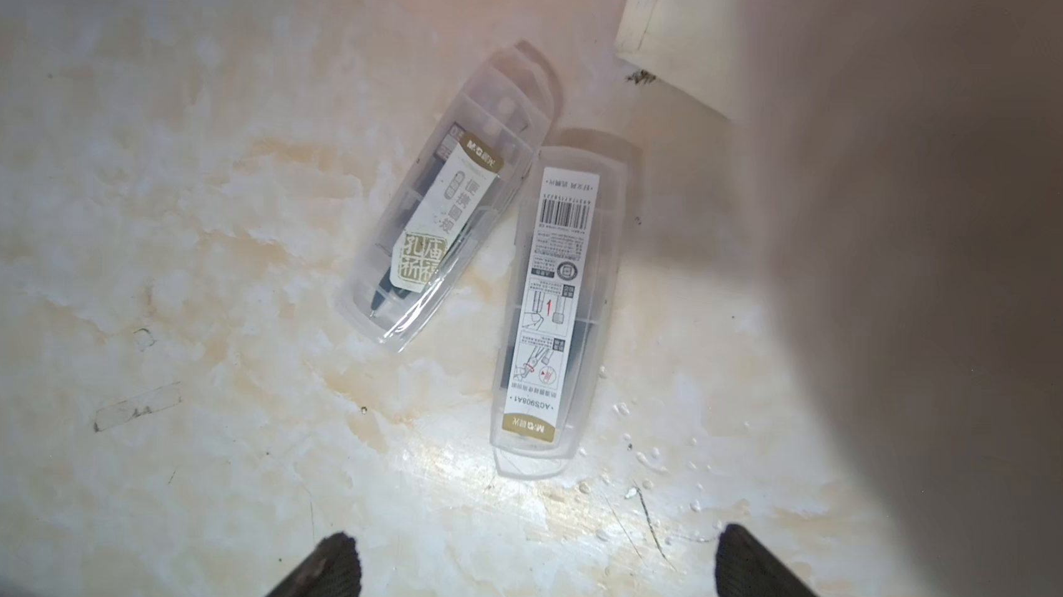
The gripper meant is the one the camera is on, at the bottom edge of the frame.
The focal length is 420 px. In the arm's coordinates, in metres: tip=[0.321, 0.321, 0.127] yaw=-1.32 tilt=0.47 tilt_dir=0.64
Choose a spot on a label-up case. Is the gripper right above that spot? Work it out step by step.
Label-up case: at (415, 236)
Where the gripper would land: (580, 434)
Offset right in the image: about -0.073 m
Offset up in the image: about 0.082 m
Image right, in the arm's axes = (cos(yaw), sin(yaw)) = (cos(-1.32), sin(-1.32)) = (0.248, -0.969)
Image up, in the arm's axes = (-sin(yaw), cos(yaw)) = (0.969, 0.248)
Move = offset right * image right + offset up * image up = -0.073 * (0.248, -0.969) + 0.082 * (0.969, 0.248) = (0.061, 0.091) m
Goal = tip + move = (0.321, 0.321) + (0.061, 0.091) = (0.382, 0.412) m
Length of the move = sqrt(0.061^2 + 0.091^2) = 0.110 m
Lined up (within 0.02 m)? 0.110 >= 0.02, so no
